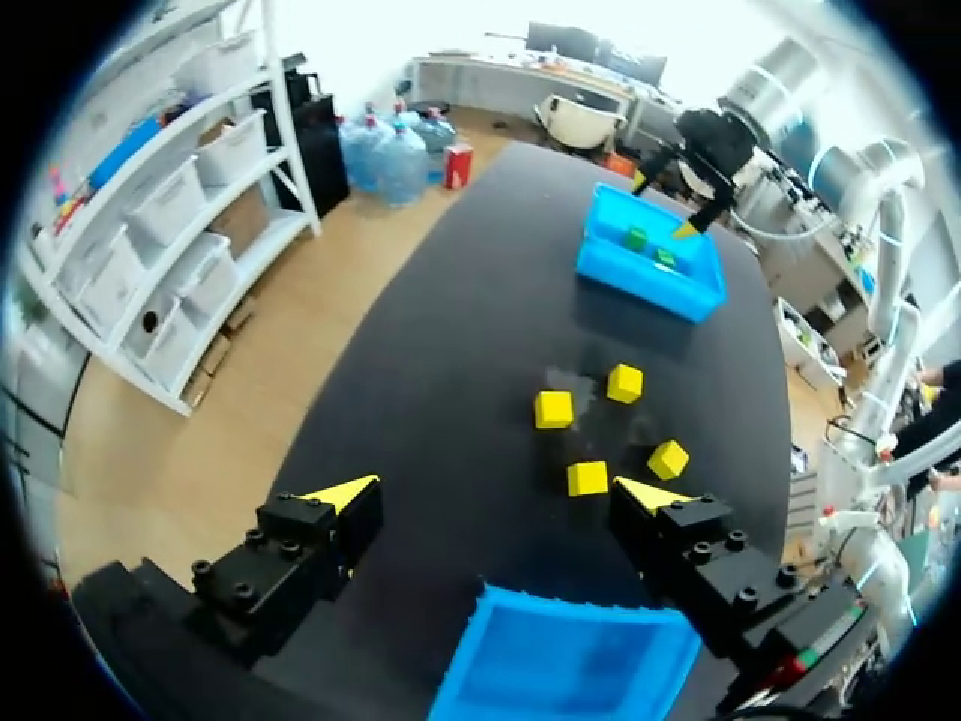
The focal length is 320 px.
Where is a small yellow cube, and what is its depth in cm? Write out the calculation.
Pixel: (551, 404)
Edge pixels: (535, 410), (572, 410)
Apparent size = 572 - 535 = 37 px
True size: about 3.7 cm
Distance = focal length * true size / apparent size = 320 * 3.7 / 37 = 32.0 cm
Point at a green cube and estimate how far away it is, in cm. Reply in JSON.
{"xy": [635, 241], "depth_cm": 44.9}
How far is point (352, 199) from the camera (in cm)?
155.8
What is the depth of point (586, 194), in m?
0.544
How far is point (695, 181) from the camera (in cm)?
144.0
